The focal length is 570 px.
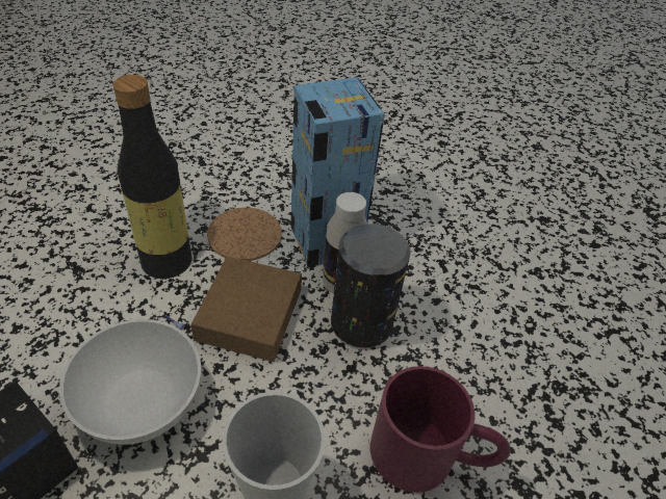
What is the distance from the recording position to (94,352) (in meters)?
0.522

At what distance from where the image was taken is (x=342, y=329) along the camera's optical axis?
0.577m

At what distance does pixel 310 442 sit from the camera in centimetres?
45.1

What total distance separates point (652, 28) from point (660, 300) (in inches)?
30.44

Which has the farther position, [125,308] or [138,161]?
[125,308]

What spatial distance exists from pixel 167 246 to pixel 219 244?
0.084 metres

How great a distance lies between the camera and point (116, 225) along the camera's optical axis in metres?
0.692

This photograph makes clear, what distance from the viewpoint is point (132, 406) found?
1.705ft

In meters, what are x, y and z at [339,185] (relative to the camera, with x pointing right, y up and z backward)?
(0.007, 0.066, -0.589)

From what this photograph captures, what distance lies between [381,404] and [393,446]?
33mm

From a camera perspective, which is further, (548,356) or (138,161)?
(548,356)

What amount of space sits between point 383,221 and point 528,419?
292 mm

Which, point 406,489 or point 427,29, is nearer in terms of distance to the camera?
point 406,489

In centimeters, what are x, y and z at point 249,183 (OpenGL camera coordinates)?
(-11.5, 9.0, -76.6)

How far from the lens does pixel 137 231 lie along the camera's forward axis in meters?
0.588

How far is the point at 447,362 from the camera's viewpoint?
58.8cm

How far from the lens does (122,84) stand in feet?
1.608
